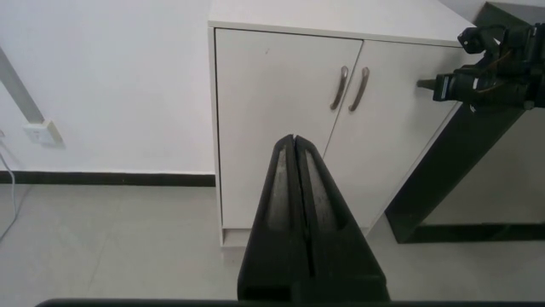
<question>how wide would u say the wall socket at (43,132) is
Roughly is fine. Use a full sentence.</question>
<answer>Measured across, the wall socket at (43,132) comes to 10cm.</answer>
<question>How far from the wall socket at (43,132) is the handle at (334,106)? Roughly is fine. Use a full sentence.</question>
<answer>Going straight from the handle at (334,106) to the wall socket at (43,132) covers 102cm.</answer>
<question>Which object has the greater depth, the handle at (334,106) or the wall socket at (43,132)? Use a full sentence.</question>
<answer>Ranking the handle at (334,106) and the wall socket at (43,132) by depth, the farther comes out as the wall socket.</answer>
